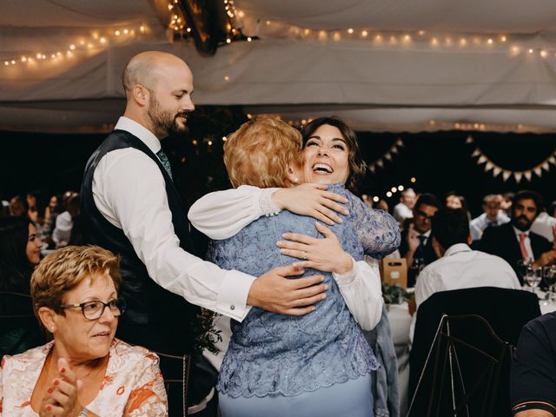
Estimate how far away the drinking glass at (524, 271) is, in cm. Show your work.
Opposite edges: (530, 262), (522, 285)
Real size ~ 14.6 cm
Size in pixels = sqrt((530 - 522)**2 + (285 - 262)**2) = 24 px
Focal length ~ 650 px
Depth = focal length * real size / size in pixels = 650 * 14.6 / 24 = 395.4 cm
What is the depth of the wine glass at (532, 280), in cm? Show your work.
Opposite edges: (532, 266), (532, 292)
Real size ~ 15.2 cm
Size in pixels = 292 - 266 = 26 px
Depth = focal length * real size / size in pixels = 650 * 15.2 / 26 = 380.0 cm
